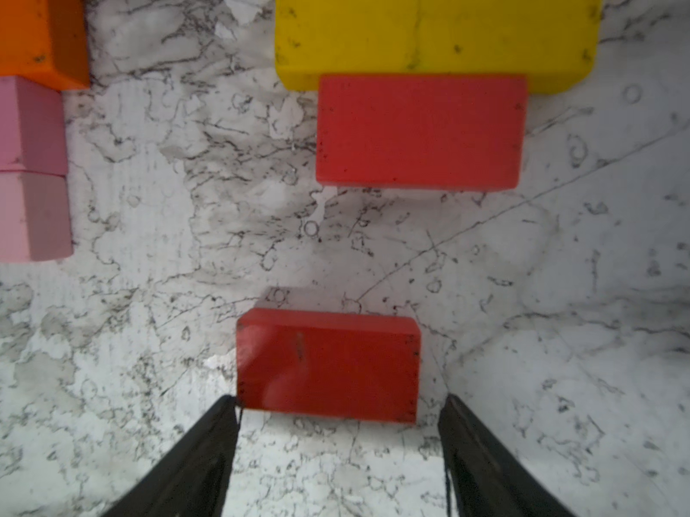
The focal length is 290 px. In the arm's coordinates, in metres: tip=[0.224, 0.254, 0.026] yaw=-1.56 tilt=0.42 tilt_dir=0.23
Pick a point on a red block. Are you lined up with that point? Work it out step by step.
Red block: at (318, 363)
Where the gripper would land: (343, 416)
Gap right in the image ≈ -0.009 m
Gap up in the image ≈ 0.017 m
Image right, in the arm's axes = (cos(yaw), sin(yaw)) = (cos(-1.56), sin(-1.56)) = (0.011, -1.000)
Image up, in the arm's axes = (-sin(yaw), cos(yaw)) = (1.000, 0.011)
Move = gap right × image right + gap up × image up = -0.009 × (0.011, -1.000) + 0.017 × (1.000, 0.011) = (0.017, 0.009) m
Target = tip + move = (0.224, 0.254) + (0.017, 0.009) = (0.241, 0.263) m
Distance to move = √(0.017² + 0.009²) = 0.019 m
Lined up (within 0.02 m)? 0.019 < 0.02, so yes
